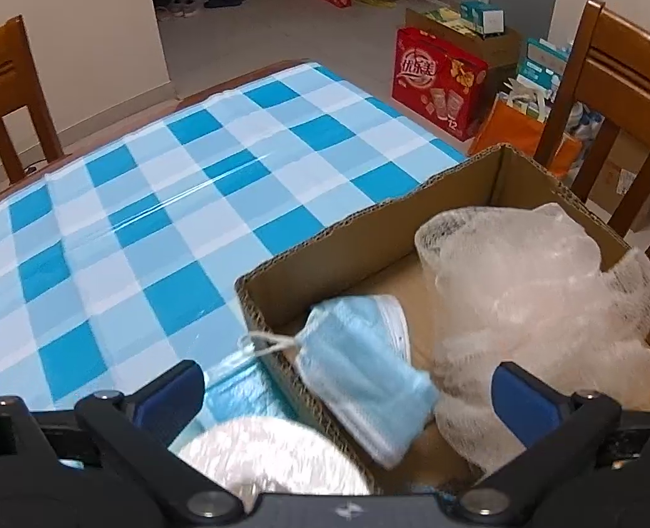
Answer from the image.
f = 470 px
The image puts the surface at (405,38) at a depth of 162.8 cm.
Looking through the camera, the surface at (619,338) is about 19.6 cm away.
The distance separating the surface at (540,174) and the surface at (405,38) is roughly 153.0 cm.
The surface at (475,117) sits 161.7 cm from the camera.
